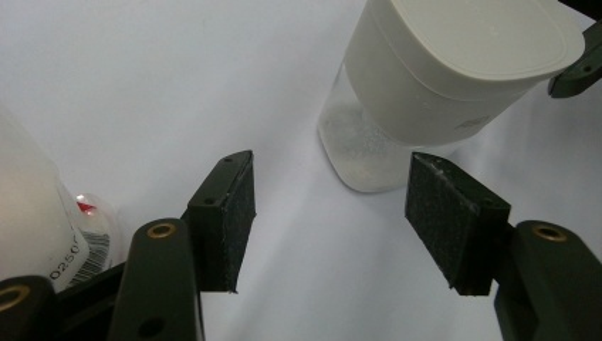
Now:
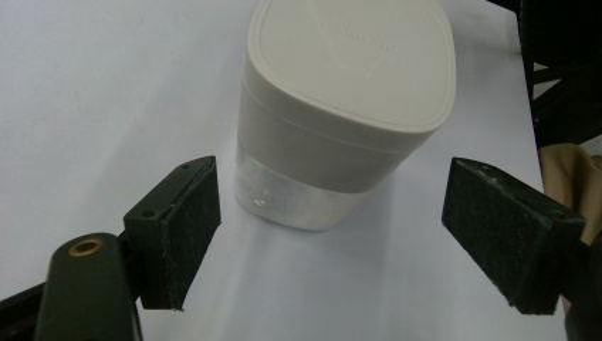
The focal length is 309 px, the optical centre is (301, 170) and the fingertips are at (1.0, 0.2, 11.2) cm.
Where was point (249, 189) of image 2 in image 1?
[334, 126]
